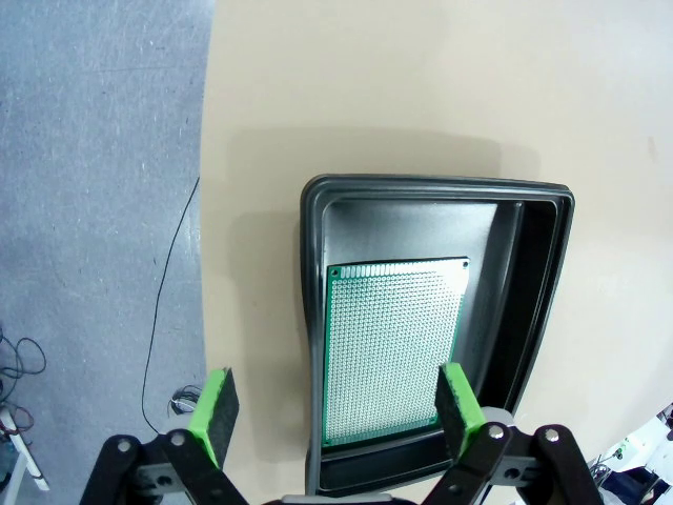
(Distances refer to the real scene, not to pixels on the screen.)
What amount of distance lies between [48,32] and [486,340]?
119.4 cm

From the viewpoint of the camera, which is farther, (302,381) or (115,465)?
(302,381)

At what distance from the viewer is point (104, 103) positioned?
2.649ft

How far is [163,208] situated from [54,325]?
1.817 feet

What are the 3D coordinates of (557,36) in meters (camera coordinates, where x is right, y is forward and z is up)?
(0.132, 0.171, 0.132)

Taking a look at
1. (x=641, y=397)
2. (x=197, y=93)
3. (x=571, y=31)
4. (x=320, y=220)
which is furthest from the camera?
(x=197, y=93)

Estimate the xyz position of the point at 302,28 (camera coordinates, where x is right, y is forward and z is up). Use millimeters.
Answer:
(-14, 138, 95)

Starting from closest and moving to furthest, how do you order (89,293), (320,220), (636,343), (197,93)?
(320,220) → (636,343) → (197,93) → (89,293)

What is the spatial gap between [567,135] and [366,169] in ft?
0.446

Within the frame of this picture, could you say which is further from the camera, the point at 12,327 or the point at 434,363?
the point at 12,327

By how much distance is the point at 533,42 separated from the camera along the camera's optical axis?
0.168 m

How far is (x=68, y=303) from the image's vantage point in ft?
3.135

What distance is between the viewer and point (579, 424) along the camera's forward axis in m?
0.328

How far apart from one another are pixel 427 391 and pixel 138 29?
1.035 meters

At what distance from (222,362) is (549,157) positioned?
216mm

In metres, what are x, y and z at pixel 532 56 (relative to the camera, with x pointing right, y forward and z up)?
(0.110, 0.171, 0.113)

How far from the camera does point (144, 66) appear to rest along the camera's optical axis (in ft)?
2.644

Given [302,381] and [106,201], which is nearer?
[302,381]

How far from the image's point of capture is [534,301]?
7.47 inches

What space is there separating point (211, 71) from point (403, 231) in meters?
0.114

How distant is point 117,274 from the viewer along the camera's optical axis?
975 millimetres

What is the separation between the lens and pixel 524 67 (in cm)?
17.2

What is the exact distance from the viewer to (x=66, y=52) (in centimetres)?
71.9
